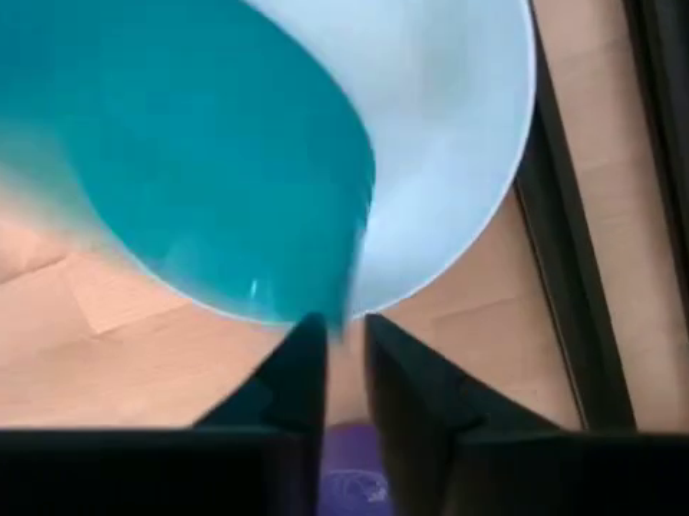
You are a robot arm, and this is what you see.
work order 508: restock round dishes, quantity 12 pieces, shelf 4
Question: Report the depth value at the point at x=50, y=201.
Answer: Approximately 23 cm.

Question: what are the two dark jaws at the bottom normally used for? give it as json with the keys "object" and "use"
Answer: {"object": "gripper jaws", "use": "grasping and holding things"}

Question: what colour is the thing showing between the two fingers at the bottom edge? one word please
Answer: purple

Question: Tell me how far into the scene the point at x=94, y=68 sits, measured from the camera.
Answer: Roughly 20 cm from the viewpoint.

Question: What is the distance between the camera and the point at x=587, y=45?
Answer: It's about 19 cm away.

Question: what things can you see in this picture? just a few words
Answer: round white dish, smooth teal object, pale wooden surface, black bars, purple item

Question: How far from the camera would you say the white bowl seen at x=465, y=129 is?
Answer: That's 18 cm.

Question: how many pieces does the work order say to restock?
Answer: the work order says to restock 12 pieces.

